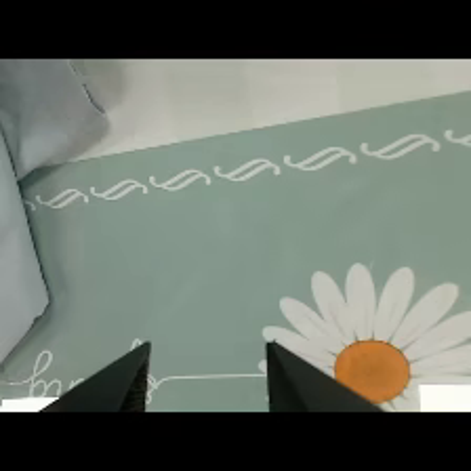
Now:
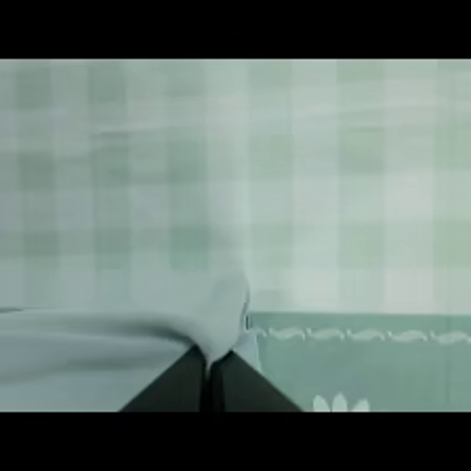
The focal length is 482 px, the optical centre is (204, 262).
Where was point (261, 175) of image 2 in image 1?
out of view
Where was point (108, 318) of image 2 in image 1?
out of view
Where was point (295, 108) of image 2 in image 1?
out of view
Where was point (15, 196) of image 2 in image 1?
out of view
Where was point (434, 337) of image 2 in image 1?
out of view
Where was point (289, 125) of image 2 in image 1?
out of view
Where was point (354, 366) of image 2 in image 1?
[393, 234]
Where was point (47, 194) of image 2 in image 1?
out of view
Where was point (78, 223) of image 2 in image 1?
out of view
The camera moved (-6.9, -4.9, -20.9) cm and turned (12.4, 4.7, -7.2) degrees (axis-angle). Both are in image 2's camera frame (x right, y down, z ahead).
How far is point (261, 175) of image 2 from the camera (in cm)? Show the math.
Match in image 1: out of view, so can't triangulate
Estimated depth ≈ 45.0 cm
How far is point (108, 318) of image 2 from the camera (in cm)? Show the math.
Match in image 1: out of view, so can't triangulate
Estimated depth ≈ 48.3 cm
